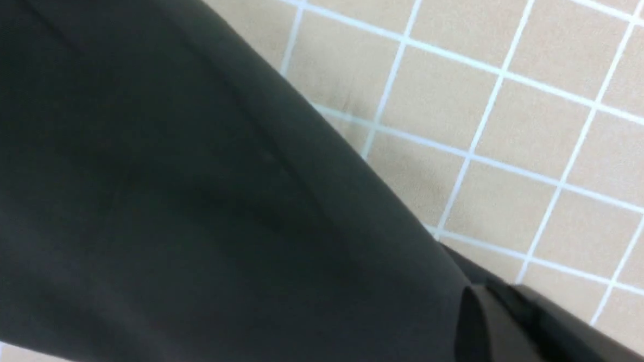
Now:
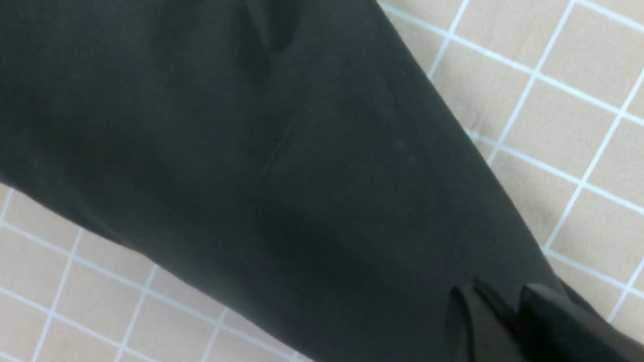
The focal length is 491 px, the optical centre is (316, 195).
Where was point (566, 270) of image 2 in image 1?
[464, 248]
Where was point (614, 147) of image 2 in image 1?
[498, 112]
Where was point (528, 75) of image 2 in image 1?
[397, 42]
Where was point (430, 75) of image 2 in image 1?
[288, 54]
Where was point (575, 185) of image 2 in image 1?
[462, 158]
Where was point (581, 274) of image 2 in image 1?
[480, 250]
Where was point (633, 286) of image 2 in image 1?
[534, 255]
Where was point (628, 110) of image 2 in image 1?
[509, 69]
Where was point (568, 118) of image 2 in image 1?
[447, 86]
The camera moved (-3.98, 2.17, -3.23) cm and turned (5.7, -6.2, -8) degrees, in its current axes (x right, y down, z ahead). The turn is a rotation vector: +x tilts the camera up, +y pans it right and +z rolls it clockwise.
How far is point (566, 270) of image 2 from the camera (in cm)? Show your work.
Same point in image 1: (464, 248)
Lens distortion: small
Without the rotation = (464, 248) rotated by (-5.7, 6.2, 8) degrees = (514, 326)
Disparity in y = 326 - 270 = 56 px
Pixels from centre = 326 - 195 = 131 px
Depth = (focal length * move down - pixels from centre * move ahead) / disparity = (491 * 2.17 - 131 * (-3.23)) / 56 = (1065.47 - (-423.13)) / 56 = 1488.6 / 56 = 26.6 cm
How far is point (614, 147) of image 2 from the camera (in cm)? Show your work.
Same point in image 1: (498, 112)
Lens distortion: small
Without the rotation = (498, 112) rotated by (-5.7, 6.2, 8) degrees = (566, 189)
Disparity in x = 566 - 614 = -48 px
Pixels from centre = 566 - 316 = 250 px
Depth = (focal length * move right - pixels from centre * move ahead) / disparity = (491 * (-3.98) - 250 * (-3.23)) / (-48) = (-1954.18 - (-807.5)) / (-48) = -1146.68 / (-48) = 23.9 cm
